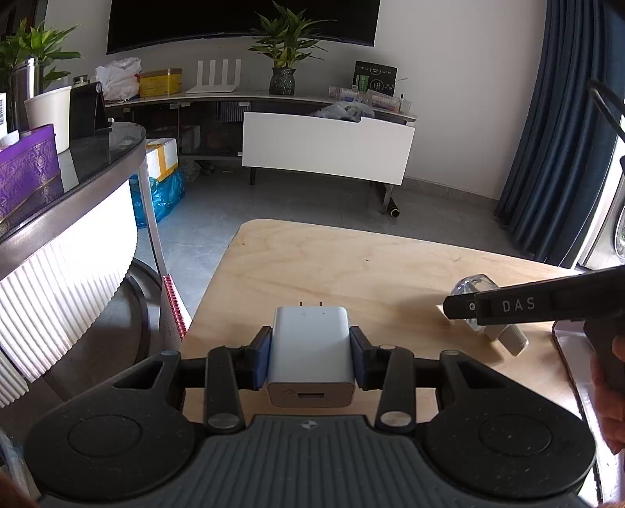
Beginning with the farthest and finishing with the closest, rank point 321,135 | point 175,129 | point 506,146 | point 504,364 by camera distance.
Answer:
point 506,146 > point 175,129 > point 321,135 > point 504,364

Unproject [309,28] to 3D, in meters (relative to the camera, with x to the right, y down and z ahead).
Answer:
(-0.010, -1.019, 0.935)

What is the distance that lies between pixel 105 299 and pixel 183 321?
129 millimetres

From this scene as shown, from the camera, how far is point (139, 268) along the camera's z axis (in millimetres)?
729

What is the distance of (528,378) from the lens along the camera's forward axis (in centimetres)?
16.5

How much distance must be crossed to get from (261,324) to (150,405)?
0.13 m

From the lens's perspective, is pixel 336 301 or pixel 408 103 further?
pixel 408 103

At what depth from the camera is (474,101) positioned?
3.668ft

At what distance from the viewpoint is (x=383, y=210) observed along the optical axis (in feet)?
3.97

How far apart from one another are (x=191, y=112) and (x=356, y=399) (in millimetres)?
1253

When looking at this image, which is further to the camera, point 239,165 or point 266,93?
point 239,165

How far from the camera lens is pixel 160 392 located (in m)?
0.07

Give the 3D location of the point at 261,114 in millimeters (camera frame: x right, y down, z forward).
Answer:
(-165, -512, 871)

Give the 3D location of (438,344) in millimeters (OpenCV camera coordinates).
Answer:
(91, 55, 189)

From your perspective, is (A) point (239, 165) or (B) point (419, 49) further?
(A) point (239, 165)

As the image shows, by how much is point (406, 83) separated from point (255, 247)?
4.295 feet

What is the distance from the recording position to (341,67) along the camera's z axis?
1103 mm

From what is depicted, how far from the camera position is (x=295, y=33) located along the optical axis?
855mm

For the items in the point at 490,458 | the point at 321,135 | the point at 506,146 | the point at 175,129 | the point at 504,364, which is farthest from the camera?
the point at 506,146

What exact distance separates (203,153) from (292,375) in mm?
1230

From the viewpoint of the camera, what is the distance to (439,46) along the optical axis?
977 millimetres

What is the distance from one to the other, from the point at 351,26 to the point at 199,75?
2.414ft

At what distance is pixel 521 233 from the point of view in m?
1.11
